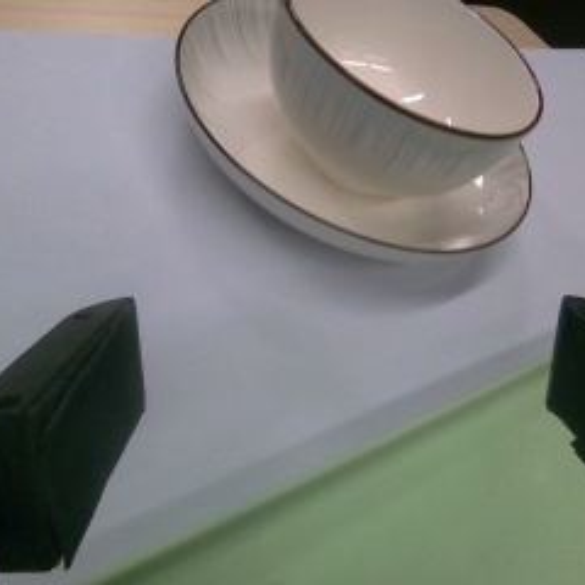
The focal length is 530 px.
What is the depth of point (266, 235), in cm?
22.6
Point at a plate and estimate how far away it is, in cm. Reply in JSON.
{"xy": [437, 225], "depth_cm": 25.0}
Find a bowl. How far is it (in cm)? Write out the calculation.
Pixel: (457, 101)
Edges: (276, 98), (539, 98)
Span in the image = 539 - 276 = 263 px
True span ≈ 11.1 cm
Depth = focal length × true span / span in the image = 530 × 11.1 / 263 = 22.4 cm
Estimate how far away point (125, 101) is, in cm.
24.3
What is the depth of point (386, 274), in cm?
23.7
